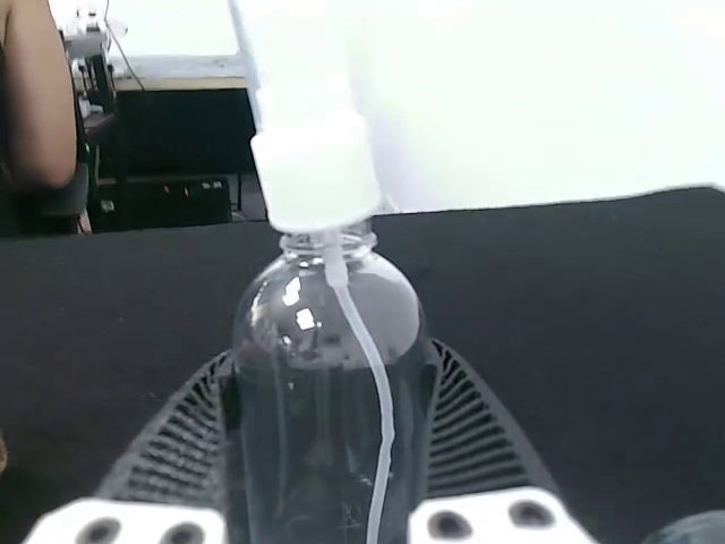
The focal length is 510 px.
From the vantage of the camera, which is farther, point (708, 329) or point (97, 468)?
point (708, 329)

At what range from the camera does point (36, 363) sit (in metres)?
0.22

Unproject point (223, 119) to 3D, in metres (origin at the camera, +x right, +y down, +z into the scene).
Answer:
(-0.358, -0.406, 1.406)

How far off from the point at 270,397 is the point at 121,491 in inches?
1.37

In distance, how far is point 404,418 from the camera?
113 millimetres

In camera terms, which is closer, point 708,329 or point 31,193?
point 708,329

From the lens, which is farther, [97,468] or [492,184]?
[492,184]

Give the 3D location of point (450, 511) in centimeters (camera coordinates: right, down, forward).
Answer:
(1.4, 3.6, 7.6)

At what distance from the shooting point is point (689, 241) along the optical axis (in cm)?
31.6

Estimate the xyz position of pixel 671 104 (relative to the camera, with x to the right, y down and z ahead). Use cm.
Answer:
(29.5, -15.3, 48.1)

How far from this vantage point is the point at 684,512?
0.525 feet

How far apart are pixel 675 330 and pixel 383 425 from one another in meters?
0.19

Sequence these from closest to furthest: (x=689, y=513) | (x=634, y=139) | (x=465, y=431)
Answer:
(x=465, y=431) < (x=689, y=513) < (x=634, y=139)

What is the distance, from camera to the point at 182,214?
1.35 m

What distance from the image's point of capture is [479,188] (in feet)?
2.73

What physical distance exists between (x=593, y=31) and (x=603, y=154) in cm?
13.1

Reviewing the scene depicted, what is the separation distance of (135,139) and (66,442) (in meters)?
1.33

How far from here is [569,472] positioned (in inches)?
6.85

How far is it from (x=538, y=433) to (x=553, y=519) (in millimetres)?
121

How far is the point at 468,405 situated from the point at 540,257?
21.5cm

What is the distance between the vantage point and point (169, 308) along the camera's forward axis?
0.26 metres

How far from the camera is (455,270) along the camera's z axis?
285 millimetres

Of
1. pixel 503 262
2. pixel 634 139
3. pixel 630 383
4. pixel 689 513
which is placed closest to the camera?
pixel 689 513
